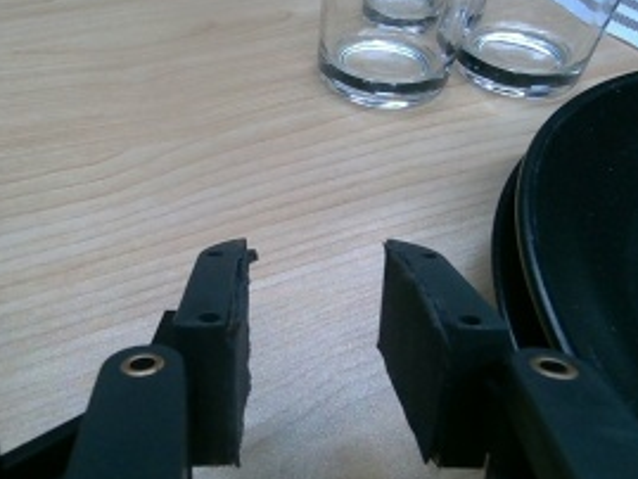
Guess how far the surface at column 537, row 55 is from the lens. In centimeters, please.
The depth is 22.0 cm.
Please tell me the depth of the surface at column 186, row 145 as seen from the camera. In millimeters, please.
192 mm from the camera.
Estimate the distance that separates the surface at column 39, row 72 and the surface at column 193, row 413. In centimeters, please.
Estimated: 21.0 cm.
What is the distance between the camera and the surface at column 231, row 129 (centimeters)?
Looks like 20.2 cm.
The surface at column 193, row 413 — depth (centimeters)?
7.2 cm, roughly.
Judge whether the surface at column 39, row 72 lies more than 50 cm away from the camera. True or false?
False.
